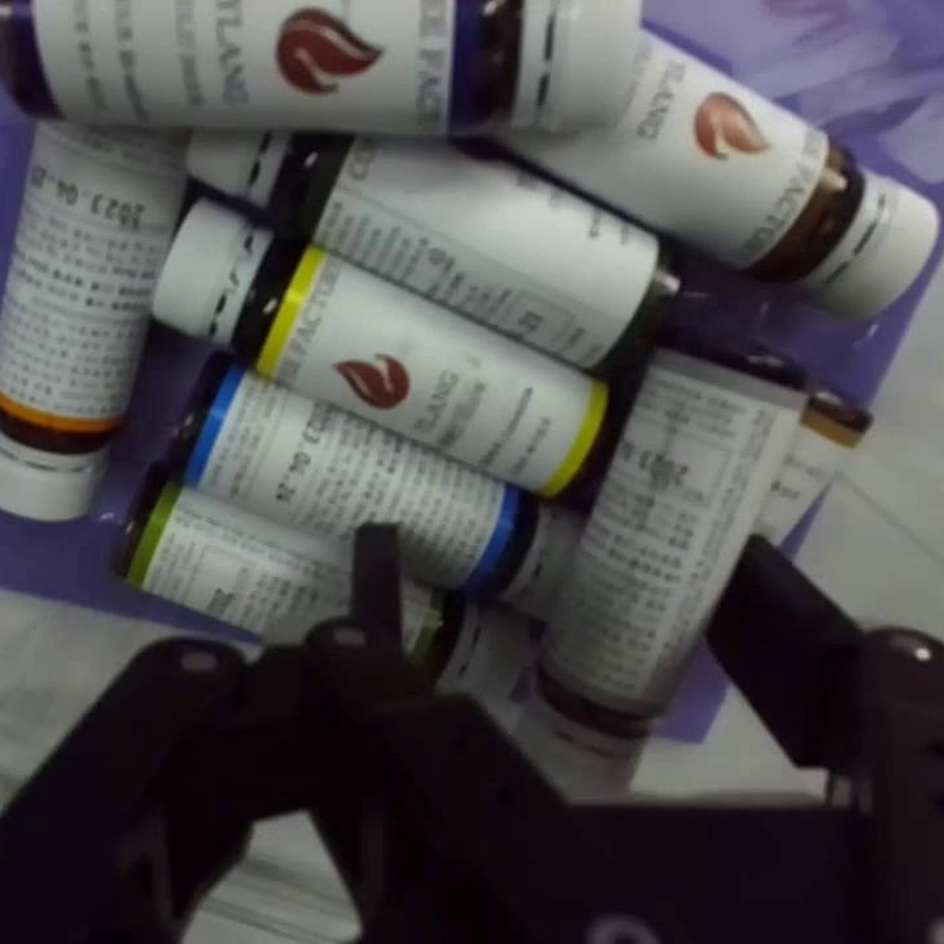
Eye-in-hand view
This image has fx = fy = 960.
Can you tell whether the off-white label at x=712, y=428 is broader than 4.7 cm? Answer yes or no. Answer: No.
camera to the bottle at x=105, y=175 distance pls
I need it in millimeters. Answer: 144 mm.
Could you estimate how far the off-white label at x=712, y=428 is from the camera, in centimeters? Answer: 14.2 cm.
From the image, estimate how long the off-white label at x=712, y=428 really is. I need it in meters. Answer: 0.055 m.
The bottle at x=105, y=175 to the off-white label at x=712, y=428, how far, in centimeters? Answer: 9.8 cm.
